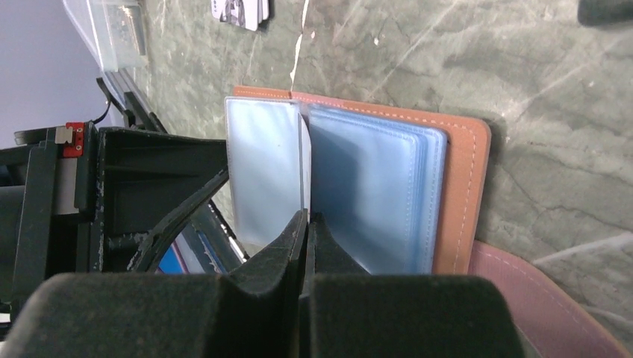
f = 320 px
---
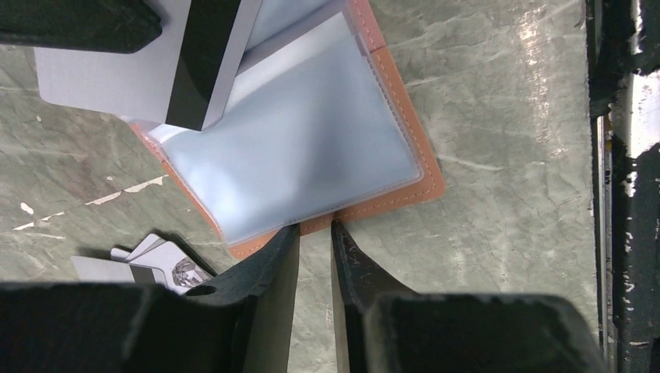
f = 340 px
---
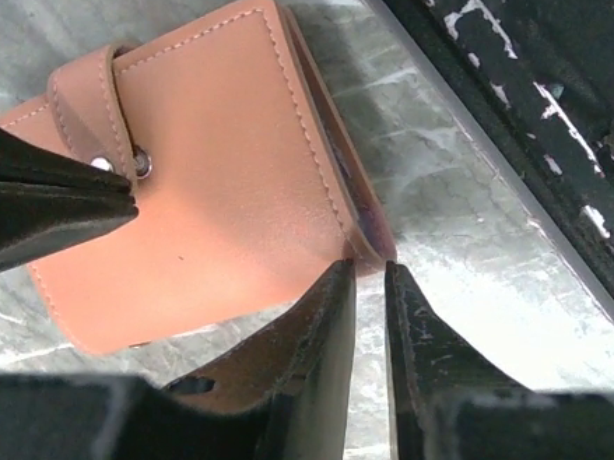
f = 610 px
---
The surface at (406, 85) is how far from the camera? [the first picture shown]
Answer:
113 millimetres
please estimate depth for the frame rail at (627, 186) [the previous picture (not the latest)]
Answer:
123 millimetres
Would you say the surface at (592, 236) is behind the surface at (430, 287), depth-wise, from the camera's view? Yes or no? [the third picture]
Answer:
no
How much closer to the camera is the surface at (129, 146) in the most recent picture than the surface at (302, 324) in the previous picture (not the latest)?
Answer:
33 millimetres
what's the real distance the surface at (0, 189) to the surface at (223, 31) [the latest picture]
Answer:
59 millimetres
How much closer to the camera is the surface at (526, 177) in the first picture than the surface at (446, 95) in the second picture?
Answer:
25 millimetres
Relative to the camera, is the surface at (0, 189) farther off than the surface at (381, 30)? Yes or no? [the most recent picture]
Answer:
no
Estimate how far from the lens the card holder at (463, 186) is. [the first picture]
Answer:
103 millimetres
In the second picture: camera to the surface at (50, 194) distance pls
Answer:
167 millimetres
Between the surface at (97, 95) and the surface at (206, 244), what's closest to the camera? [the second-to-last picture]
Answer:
the surface at (97, 95)
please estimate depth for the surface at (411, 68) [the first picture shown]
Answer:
109 millimetres
